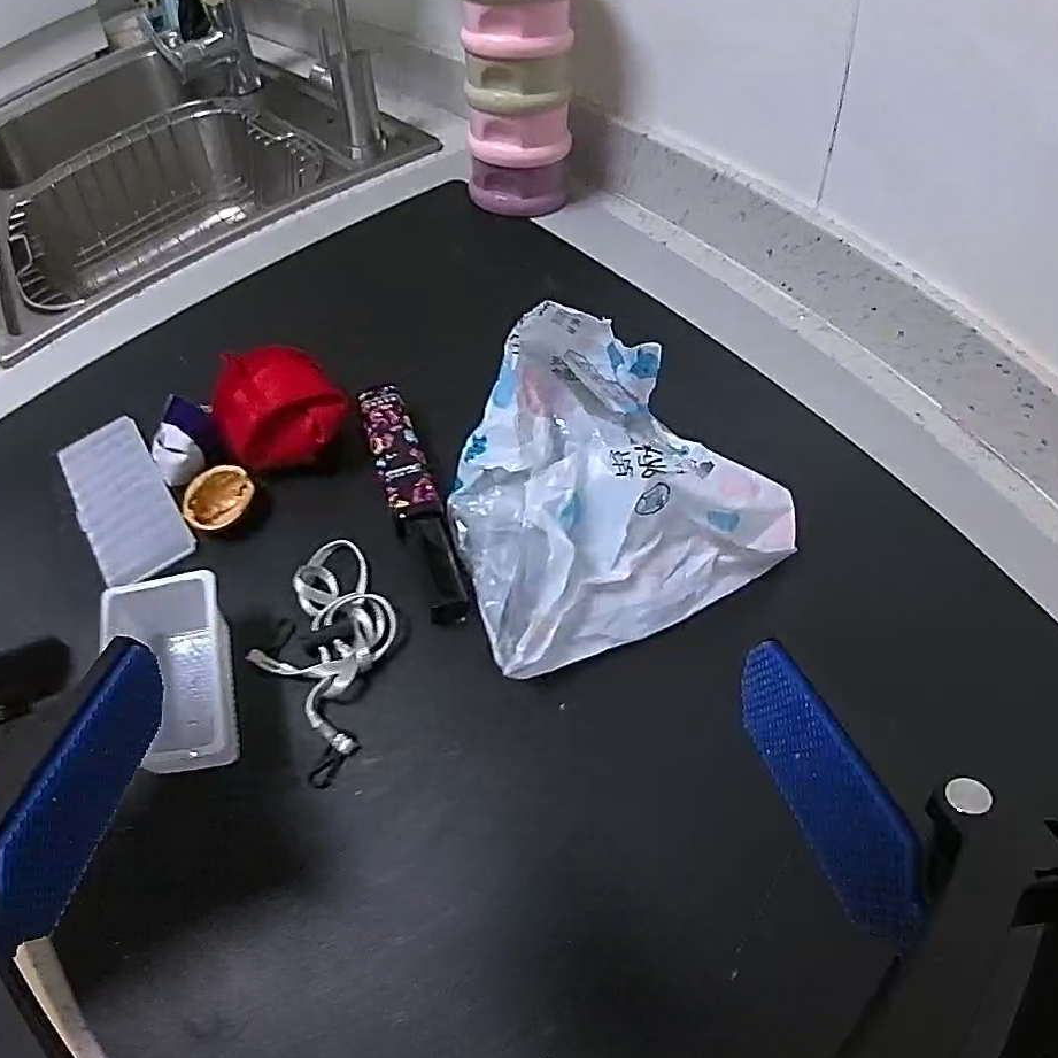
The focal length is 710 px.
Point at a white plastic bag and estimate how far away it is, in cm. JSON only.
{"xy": [596, 525], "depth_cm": 26.4}
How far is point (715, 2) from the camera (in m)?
0.338
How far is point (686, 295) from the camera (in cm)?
42.0
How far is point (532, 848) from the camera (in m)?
0.233
